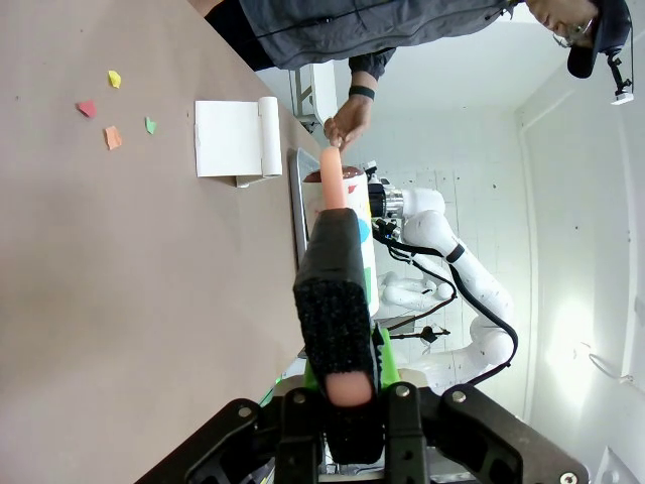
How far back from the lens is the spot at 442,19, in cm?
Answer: 62.3 cm
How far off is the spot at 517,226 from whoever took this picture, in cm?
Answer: 396.9 cm
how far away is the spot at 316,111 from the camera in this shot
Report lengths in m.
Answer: 1.352 m
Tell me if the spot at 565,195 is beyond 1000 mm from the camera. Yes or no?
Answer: yes
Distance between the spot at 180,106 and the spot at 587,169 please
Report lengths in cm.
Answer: 324.3 cm
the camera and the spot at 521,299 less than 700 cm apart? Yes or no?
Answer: yes
